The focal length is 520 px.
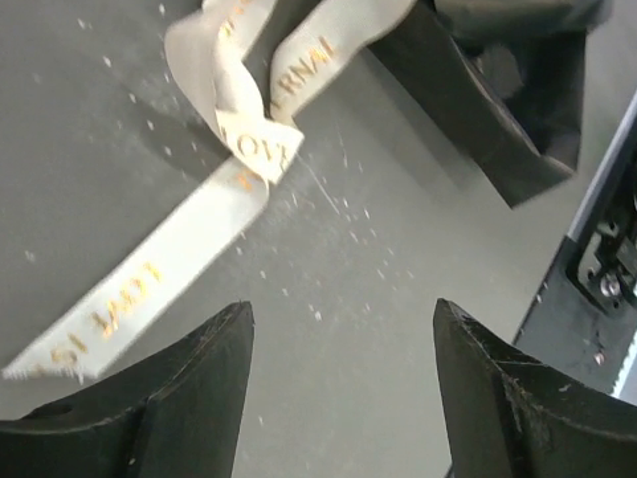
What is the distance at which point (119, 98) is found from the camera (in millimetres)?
201

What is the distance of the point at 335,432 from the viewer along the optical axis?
0.260m

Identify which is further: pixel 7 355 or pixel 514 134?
pixel 514 134

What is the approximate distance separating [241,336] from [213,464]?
0.036m

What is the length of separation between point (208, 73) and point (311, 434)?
0.573 feet

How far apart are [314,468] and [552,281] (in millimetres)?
199

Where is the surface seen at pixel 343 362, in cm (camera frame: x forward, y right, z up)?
(26.0, 1.3, -6.2)

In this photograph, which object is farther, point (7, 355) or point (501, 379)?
point (7, 355)

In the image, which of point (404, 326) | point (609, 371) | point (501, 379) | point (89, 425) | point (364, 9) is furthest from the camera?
point (609, 371)

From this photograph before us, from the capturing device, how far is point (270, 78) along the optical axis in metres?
0.231

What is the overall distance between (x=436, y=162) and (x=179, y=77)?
15.2 cm

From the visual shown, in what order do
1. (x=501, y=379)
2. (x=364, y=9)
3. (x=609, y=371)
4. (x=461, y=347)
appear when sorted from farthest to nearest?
(x=609, y=371) > (x=364, y=9) > (x=461, y=347) > (x=501, y=379)

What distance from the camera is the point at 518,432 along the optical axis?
7.5cm

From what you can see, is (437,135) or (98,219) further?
(437,135)

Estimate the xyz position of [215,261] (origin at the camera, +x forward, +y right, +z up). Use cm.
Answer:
(22.3, -4.4, -1.0)

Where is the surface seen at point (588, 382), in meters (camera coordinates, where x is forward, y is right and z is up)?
(0.357, 0.192, -0.102)

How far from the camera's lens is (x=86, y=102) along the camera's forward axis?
0.640 feet

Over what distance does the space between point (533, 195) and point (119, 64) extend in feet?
0.637

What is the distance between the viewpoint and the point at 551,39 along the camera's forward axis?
0.861 ft

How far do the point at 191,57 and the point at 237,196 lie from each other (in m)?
0.068

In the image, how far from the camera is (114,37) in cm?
19.9

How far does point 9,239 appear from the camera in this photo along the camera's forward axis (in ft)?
0.608

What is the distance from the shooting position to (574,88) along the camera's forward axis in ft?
0.838
